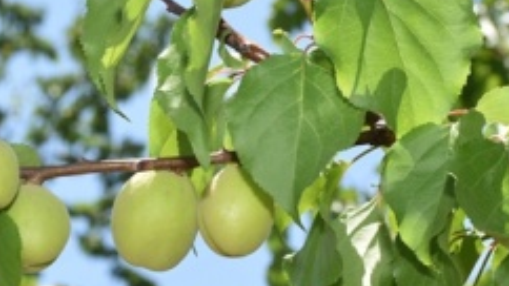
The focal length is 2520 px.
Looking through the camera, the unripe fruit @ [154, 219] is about 84.8cm away.
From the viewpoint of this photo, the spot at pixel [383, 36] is 77.4cm away.
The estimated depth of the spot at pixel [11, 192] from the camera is 82.8cm.
